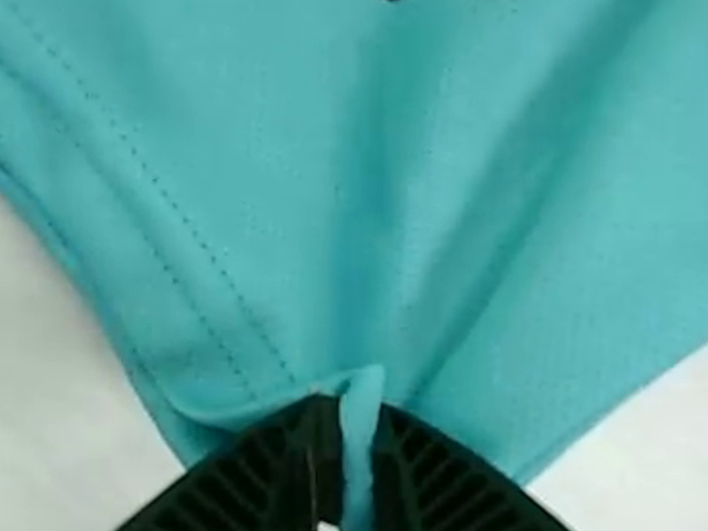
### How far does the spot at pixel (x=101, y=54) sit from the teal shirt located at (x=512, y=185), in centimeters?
The distance is about 6.9 centimeters.

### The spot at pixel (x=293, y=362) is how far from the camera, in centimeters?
The camera is 14.5 centimeters from the spot at pixel (x=293, y=362).

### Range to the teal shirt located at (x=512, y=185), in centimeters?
I'd say 14.5 centimeters.

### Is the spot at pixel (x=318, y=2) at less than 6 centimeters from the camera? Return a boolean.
False

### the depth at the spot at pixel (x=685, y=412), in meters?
About 0.183 meters.

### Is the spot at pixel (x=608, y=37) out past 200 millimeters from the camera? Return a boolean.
False

